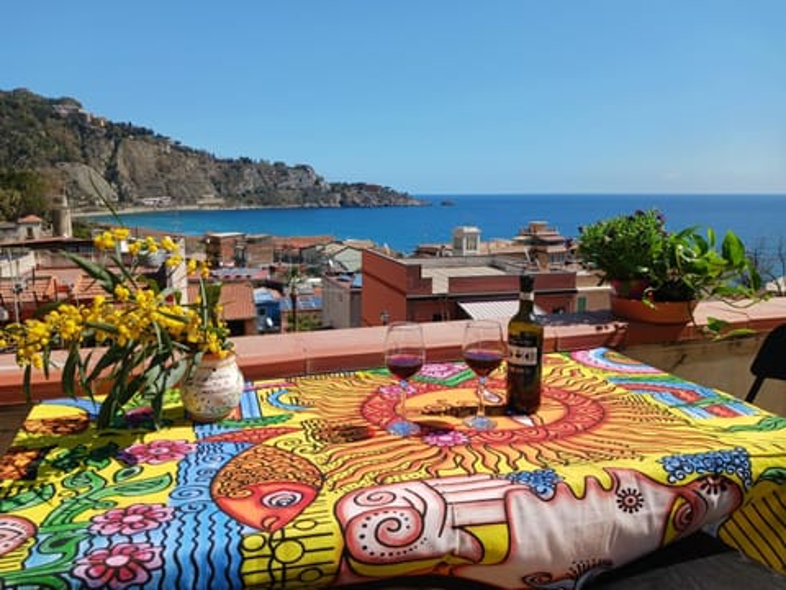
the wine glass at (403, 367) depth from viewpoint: 1.43 m
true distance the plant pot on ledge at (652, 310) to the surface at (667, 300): 0.06 m
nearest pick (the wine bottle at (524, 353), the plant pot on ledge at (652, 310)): the wine bottle
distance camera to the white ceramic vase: 1.43 m
